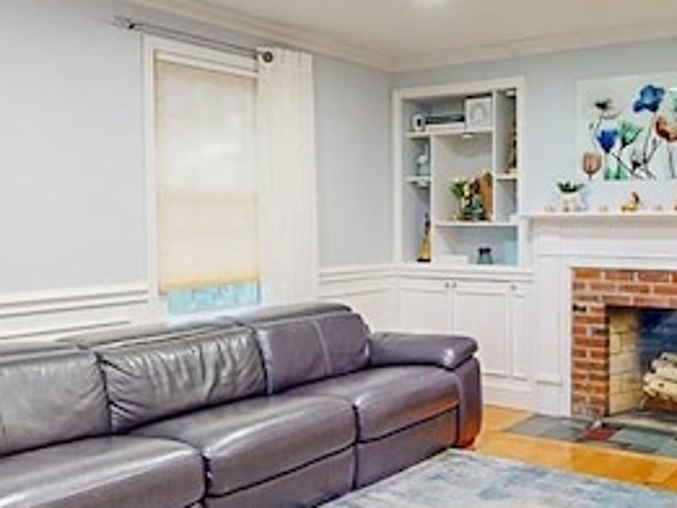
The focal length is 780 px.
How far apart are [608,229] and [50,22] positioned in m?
3.14

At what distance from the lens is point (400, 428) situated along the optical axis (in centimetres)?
386

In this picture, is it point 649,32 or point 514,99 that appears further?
point 514,99

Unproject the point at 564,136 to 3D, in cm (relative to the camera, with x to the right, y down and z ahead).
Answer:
(147, -77, 486)

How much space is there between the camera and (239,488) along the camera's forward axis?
10.4 ft

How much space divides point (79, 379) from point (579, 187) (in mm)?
3014

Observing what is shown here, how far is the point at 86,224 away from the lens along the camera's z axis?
13.3 feet

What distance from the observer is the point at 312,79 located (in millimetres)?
5083

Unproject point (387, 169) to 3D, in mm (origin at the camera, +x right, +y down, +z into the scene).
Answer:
(388, -613, 5715)

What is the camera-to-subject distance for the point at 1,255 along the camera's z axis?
12.4ft

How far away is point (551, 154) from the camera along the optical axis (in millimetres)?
4934

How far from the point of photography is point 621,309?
4.75 m

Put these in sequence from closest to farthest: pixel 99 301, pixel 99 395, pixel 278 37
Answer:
1. pixel 99 395
2. pixel 99 301
3. pixel 278 37

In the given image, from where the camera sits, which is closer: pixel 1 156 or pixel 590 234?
pixel 1 156

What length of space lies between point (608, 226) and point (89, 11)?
3022 millimetres

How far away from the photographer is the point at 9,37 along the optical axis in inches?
149

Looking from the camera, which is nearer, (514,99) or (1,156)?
(1,156)

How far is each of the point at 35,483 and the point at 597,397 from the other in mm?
3241

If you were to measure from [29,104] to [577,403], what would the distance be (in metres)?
3.42

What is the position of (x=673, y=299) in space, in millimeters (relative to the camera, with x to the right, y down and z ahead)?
(1975, 272, 4324)

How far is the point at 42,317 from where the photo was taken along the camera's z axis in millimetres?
3901

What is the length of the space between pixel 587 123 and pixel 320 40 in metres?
1.79

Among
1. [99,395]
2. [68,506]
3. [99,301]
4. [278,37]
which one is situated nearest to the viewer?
[68,506]
